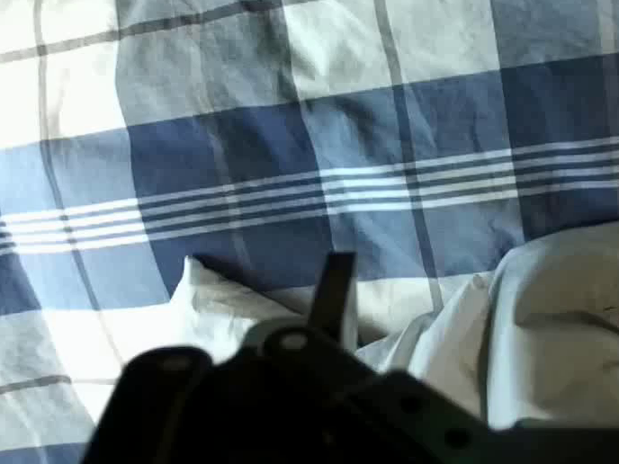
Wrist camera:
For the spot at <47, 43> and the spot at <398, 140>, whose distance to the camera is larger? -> the spot at <47, 43>
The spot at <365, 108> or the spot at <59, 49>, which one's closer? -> the spot at <365, 108>
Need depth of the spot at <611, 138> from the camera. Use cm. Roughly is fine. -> 44 cm
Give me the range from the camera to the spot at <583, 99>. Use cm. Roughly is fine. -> 44 cm
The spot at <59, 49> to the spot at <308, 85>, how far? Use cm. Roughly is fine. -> 21 cm
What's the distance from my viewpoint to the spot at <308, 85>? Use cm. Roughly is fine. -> 50 cm
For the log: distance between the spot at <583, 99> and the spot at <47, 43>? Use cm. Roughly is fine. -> 43 cm
